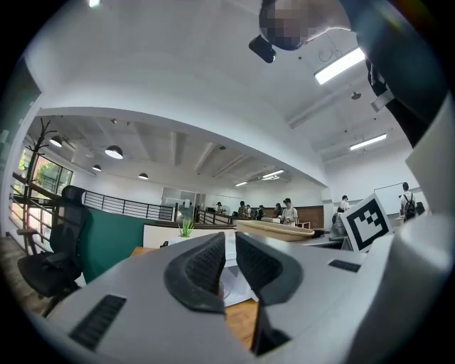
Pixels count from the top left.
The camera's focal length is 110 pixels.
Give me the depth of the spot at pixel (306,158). 2.655m
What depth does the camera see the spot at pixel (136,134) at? 3.184m
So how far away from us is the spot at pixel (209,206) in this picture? 5.275m
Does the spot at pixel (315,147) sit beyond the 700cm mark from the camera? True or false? false
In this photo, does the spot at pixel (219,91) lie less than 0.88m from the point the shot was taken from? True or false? false
